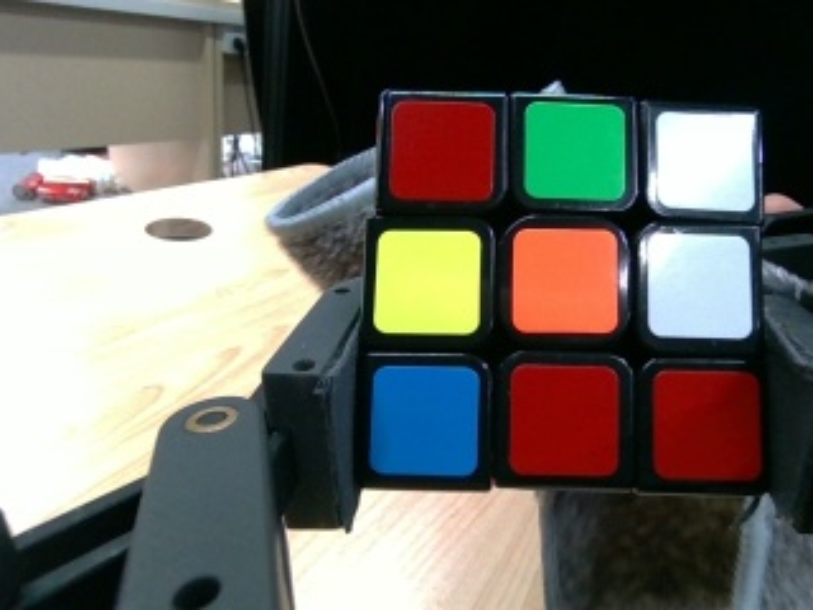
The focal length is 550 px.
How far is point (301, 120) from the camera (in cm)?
145.2
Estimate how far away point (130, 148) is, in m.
1.78
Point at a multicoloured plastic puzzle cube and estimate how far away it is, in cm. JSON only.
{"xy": [562, 336], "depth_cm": 8.4}
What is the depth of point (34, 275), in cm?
34.8
